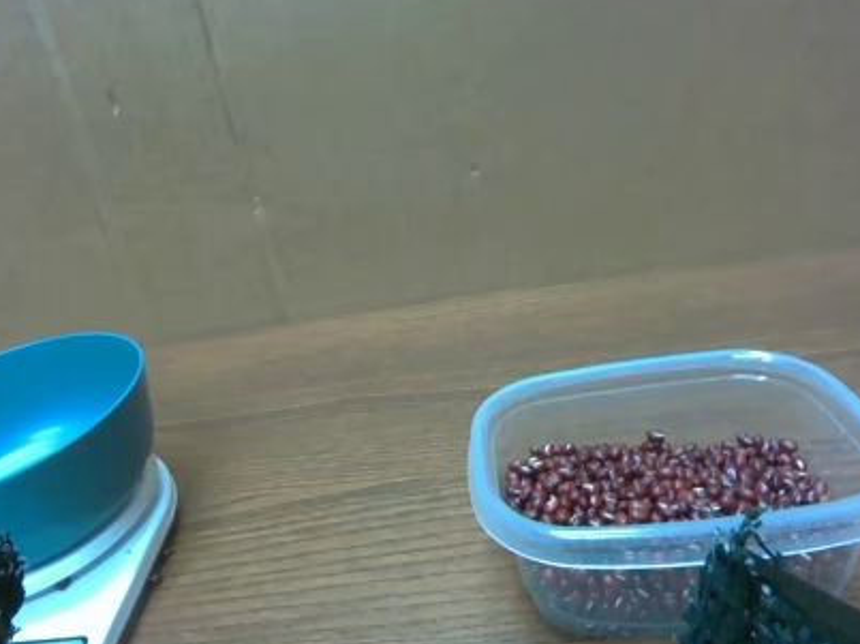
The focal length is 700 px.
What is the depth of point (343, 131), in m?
0.575
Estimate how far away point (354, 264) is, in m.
0.626
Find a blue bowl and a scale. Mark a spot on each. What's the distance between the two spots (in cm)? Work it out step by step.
Blue bowl: pixel (9, 450), depth ≈ 44.2 cm
Scale: pixel (90, 589), depth ≈ 34.9 cm
Difference in the image plane ≈ 10.3 cm
Depth difference = 44.2 − 34.9 = 9.3 cm
Straight-line distance = √(difference in the image plane² + depth difference²) = √(10.3² + 9.3²) = 13.9 cm
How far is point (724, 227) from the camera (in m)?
0.576
